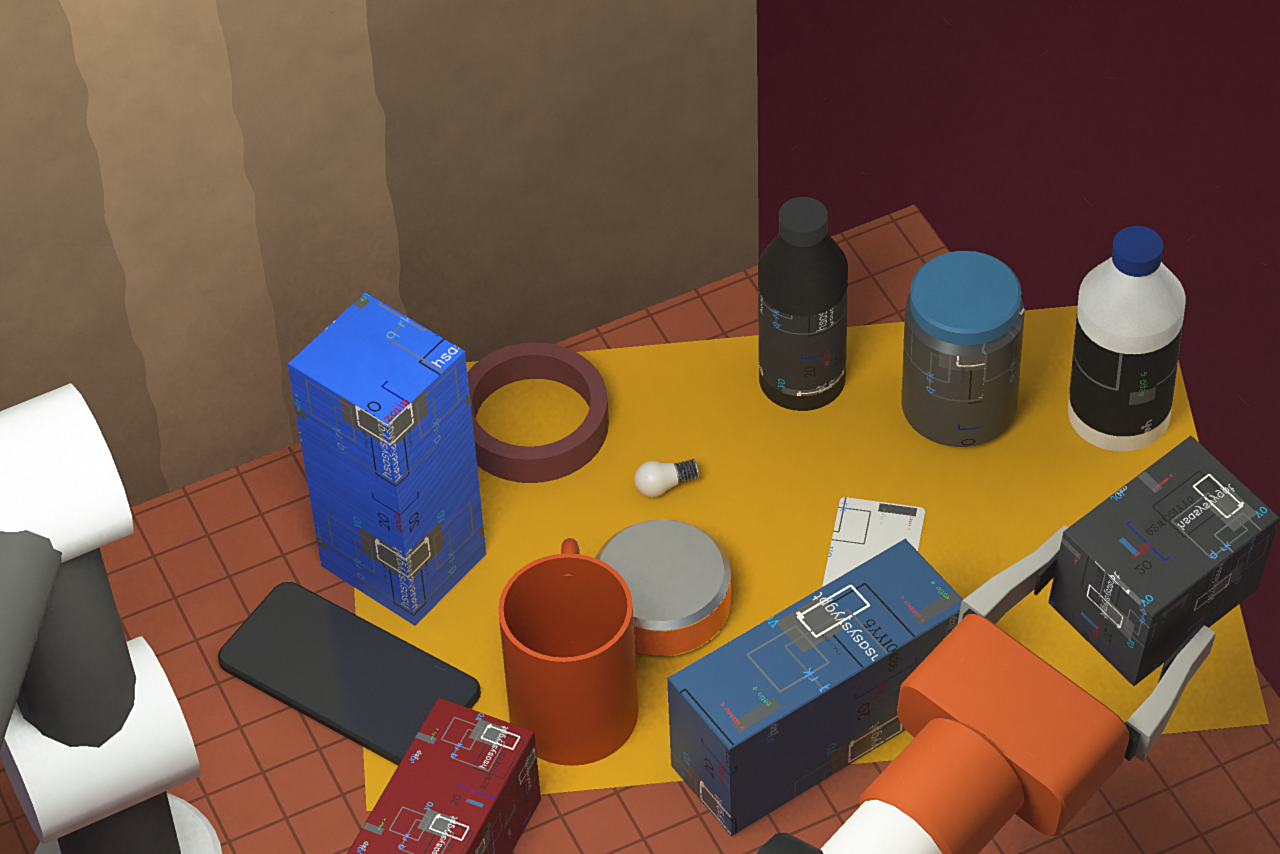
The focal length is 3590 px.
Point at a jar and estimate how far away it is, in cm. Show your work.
Location: (962, 349)
Edges: (955, 446), (968, 251)
Apparent size = sqrt((968 - 955)^2 + (446 - 251)^2) = 195 px
True size: about 12.8 cm
Distance = focal length * true size / apparent size = 3590 * 12.8 / 195 = 235.7 cm
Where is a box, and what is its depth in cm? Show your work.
Location: (389, 456)
Edges: (306, 472), (474, 445)
Apparent size = sqrt((474 - 306)^2 + (472 - 445)^2) = 170 px
True size: about 10.3 cm
Distance = focal length * true size / apparent size = 3590 * 10.3 / 170 = 217.5 cm
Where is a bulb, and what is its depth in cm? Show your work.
Location: (664, 476)
Edges: (635, 480), (698, 475)
Apparent size = sqrt((698 - 635)^2 + (480 - 475)^2) = 63 px
True size: about 4.1 cm
Distance = focal length * true size / apparent size = 3590 * 4.1 / 63 = 233.6 cm
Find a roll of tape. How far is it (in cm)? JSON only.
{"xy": [554, 453], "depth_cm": 226.0}
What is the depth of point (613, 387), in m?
2.324
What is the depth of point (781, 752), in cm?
207.2
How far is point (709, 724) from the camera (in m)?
2.043
